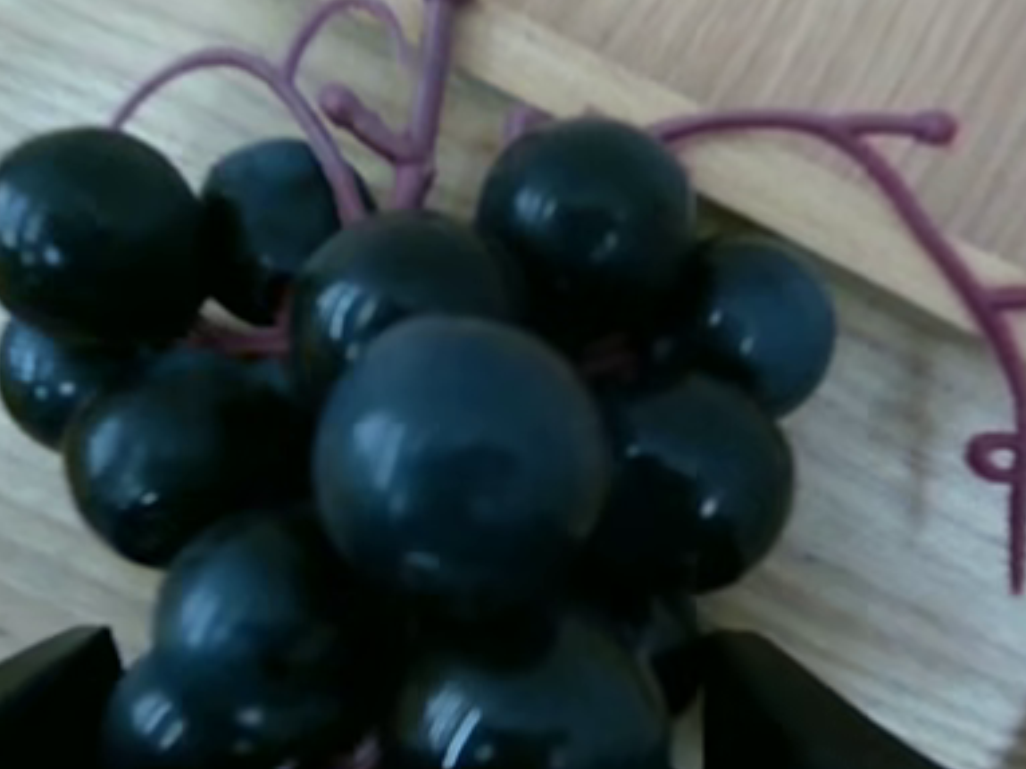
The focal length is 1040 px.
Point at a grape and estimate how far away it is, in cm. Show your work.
Pixel: (459, 464)
Edges: (322, 411), (598, 514)
Apparent span = √((598 - 322)² + (514 - 411)²) = 295 px
Real span ≈ 2.1 cm
Depth = focal length · real span / apparent span = 1040 · 2.1 / 295 = 7.4 cm
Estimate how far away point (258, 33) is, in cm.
12.9
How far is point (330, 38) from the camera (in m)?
0.125
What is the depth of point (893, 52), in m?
0.130
